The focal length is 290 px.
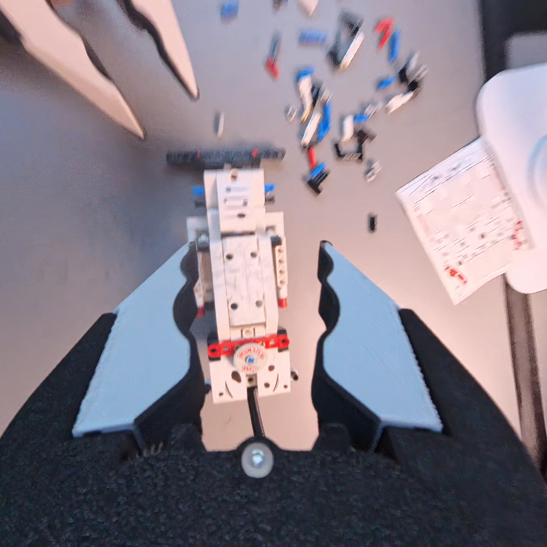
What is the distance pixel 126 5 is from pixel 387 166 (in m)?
0.238

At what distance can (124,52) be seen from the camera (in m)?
0.239

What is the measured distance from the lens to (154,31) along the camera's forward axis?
0.161 metres

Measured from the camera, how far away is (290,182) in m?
0.273

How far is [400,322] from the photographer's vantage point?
89 millimetres

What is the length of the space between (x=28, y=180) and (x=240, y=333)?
221mm

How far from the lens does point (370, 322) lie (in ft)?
0.291

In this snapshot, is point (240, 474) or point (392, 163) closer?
point (240, 474)

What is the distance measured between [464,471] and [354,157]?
0.271 meters

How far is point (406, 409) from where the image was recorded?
0.066 meters

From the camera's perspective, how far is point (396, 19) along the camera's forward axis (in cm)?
27.9

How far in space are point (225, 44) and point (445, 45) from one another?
21.3 centimetres

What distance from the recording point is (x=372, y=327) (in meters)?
0.087

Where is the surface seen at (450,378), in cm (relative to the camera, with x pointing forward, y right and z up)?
(7.3, 4.3, -2.6)

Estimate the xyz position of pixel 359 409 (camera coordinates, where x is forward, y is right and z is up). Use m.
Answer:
(0.065, 0.019, -0.030)

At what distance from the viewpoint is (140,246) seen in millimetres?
252

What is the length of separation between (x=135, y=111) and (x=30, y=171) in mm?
100

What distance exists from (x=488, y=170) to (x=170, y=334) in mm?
350

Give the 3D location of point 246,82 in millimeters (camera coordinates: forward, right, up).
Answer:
(259, -25, 171)

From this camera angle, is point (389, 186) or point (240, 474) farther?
point (389, 186)
